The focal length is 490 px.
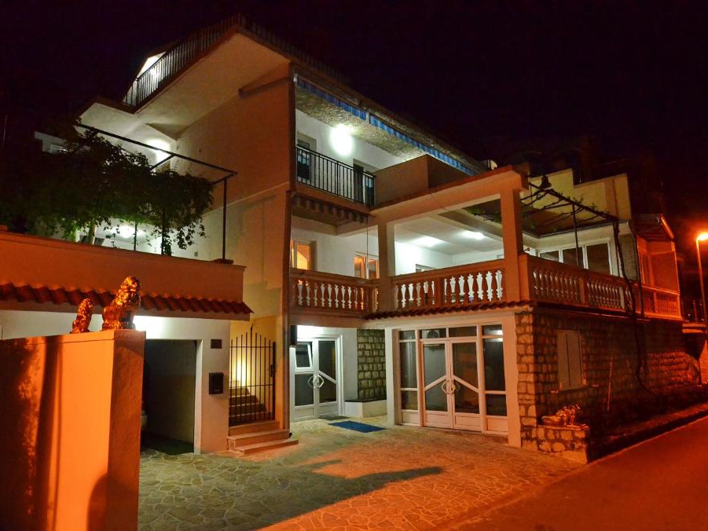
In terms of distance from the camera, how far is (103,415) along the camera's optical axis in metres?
4.34

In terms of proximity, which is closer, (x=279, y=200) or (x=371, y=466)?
(x=371, y=466)

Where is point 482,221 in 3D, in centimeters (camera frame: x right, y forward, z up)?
(419, 1593, 142)

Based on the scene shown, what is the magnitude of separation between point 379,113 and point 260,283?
650 centimetres

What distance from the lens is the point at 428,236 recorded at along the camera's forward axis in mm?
16615

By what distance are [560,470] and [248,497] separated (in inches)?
217

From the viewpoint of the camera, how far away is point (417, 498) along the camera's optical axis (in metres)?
7.02

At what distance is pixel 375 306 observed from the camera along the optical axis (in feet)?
45.5

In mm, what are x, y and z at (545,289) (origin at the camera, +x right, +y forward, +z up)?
(4475, 11420, -559)

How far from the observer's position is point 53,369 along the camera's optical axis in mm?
5102

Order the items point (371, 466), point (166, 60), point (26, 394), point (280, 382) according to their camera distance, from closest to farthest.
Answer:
point (26, 394)
point (371, 466)
point (280, 382)
point (166, 60)

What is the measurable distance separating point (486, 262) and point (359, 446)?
509cm

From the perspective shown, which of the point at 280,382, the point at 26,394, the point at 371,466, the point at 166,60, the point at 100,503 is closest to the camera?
the point at 100,503

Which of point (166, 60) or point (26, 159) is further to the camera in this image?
point (166, 60)

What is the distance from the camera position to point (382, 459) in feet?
30.8

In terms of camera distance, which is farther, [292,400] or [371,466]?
[292,400]

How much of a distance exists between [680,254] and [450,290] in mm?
19626

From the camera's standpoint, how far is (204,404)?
9895 mm

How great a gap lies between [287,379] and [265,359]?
773 mm

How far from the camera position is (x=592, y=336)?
12.8m

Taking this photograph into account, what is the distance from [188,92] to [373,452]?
11186 mm

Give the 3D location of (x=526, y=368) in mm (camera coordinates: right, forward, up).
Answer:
(3770, 10673, -2236)

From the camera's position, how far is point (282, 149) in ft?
41.2
